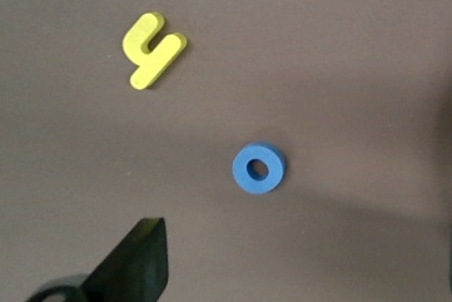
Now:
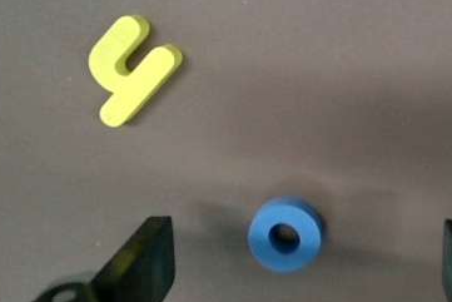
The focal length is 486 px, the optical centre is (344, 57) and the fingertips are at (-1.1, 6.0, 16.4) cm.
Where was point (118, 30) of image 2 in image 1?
[142, 23]
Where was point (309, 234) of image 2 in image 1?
[275, 168]
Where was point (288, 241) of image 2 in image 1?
[260, 172]
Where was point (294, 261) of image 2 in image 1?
[264, 186]
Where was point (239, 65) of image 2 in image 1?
[227, 48]
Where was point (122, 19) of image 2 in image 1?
[145, 15]
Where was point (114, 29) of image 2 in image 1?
[140, 22]
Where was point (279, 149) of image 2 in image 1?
[255, 107]
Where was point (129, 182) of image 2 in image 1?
[151, 129]
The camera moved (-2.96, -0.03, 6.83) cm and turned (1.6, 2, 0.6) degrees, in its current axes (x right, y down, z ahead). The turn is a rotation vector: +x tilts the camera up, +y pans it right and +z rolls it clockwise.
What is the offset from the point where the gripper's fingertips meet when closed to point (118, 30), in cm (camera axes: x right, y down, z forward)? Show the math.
Match in image 1: (142, 23)
Lens distortion: small
Without the rotation = (142, 23) rotated by (-1.6, -2, -0.6) degrees = (122, 38)
Disparity in y = 38 − 30 = 8 px, too small to triangulate
Depth ≈ 15.7 cm
Right of the camera = (x − centre x) × depth ÷ focal length = (118 − 344) × 15.7 ÷ 486 = -7.3 cm
Down from the camera = (y − centre y) × depth ÷ focal length = (30 − 57) × 15.7 ÷ 486 = -0.9 cm
Offset = (right, down, depth) − fingertips = (-7.3, -0.9, 15.7) − (-1.1, 6.0, 16.4) = (-6.2, -6.9, -0.7) cm
Between the fingers? no
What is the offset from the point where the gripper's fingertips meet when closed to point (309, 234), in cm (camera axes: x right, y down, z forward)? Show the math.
Match in image 1: (275, 168)
Lens distortion: small
Without the rotation = (275, 168) rotated by (-1.6, -2, -0.6) degrees = (258, 184)
Disparity in x = 258 − 309 = -51 px
Pixels from centre = 258 − 344 = -86 px
Depth = (focal length × move right − pixels from centre × move ahead) ÷ disparity = (486 × (-2.96) − (-86) × 6.83) ÷ (-51) = (-1438.56 − (-587.38)) ÷ (-51) = -851.18 ÷ (-51) = 16.7 cm
Right of the camera = (x − centre x) × depth ÷ focal length = (309 − 344) × 16.7 ÷ 486 = -1.2 cm
Down from the camera = (y − centre y) × depth ÷ focal length = (234 − 57) × 16.7 ÷ 486 = 6.1 cm
Offset = (right, down, depth) − fingertips = (-1.2, 6.1, 16.7) − (-1.1, 6.0, 16.4) = (-0.1, 0.1, 0.3) cm
Between the fingers? yes
